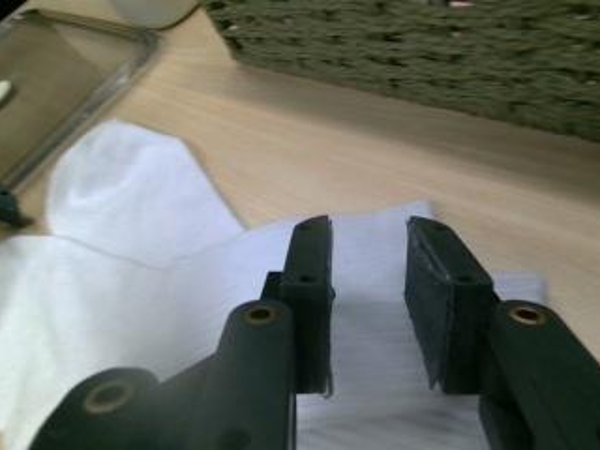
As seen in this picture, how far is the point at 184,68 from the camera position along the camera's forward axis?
27.1 centimetres

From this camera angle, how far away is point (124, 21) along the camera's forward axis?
1.103 ft

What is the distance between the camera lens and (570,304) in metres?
0.110

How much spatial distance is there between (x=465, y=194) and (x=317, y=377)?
9.4 centimetres

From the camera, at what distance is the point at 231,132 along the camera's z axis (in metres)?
0.216

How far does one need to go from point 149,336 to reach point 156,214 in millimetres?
61

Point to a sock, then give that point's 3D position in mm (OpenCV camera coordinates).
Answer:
(122,280), at (-78, 25, 187)

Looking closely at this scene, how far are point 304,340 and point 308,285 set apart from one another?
0.011 metres

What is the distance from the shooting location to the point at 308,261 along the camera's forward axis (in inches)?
3.23

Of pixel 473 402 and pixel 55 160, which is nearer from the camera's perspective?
pixel 473 402

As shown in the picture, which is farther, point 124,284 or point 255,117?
point 255,117

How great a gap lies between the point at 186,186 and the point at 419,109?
114mm

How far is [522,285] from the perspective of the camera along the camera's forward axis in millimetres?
118

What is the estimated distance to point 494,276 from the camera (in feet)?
0.402

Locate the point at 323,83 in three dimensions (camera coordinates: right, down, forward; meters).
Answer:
(0.012, -0.072, 0.206)

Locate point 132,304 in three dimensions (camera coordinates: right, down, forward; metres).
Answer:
(-0.071, 0.034, 0.178)

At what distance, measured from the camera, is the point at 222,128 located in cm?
22.0
